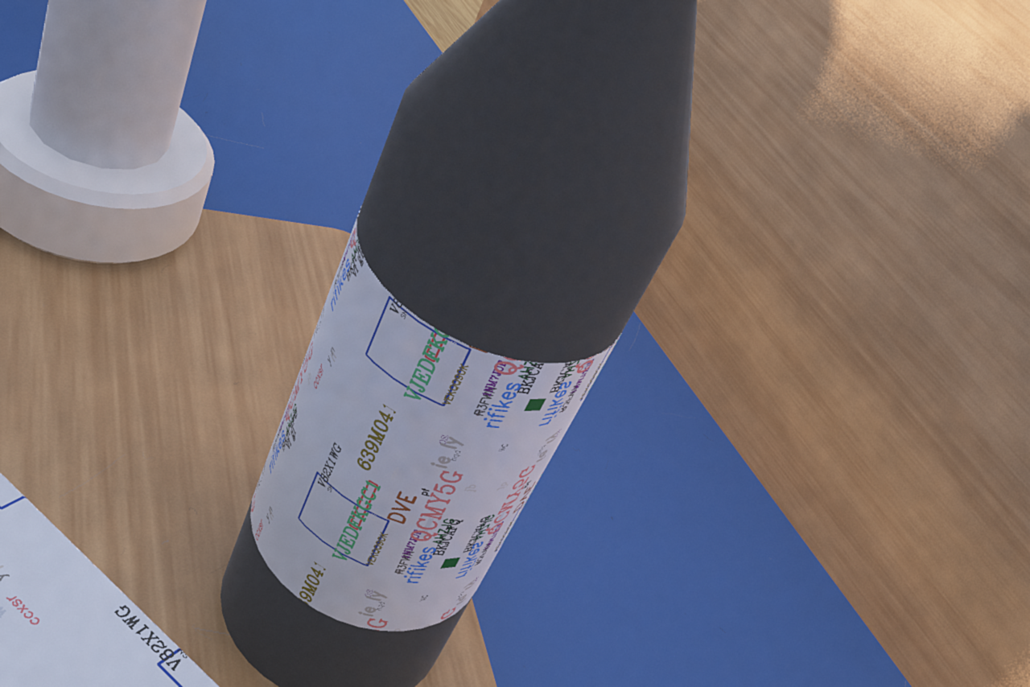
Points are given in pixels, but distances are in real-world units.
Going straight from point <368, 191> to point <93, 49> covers 7.7 inches.
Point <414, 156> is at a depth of 11.6 inches.
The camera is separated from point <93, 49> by 18.3 inches.
